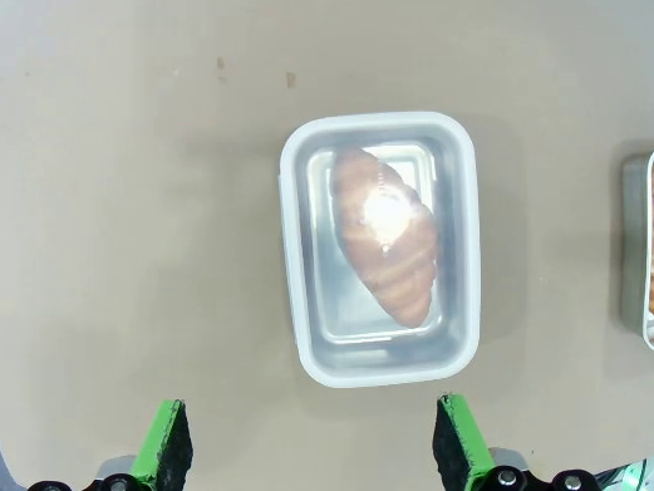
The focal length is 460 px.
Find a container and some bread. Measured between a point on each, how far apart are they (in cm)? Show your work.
Container: pixel (352, 345), depth ≈ 38.6 cm
Bread: pixel (388, 232), depth ≈ 31.5 cm
Difference in the image plane ≈ 9.1 cm
Depth difference = 38.6 − 31.5 = 7.1 cm
Total distance = √(difference in the image plane² + depth difference²) = √(9.1² + 7.1²) = 11.5 cm
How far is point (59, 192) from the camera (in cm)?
36.7
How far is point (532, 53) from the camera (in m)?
0.32
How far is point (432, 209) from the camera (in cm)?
35.4
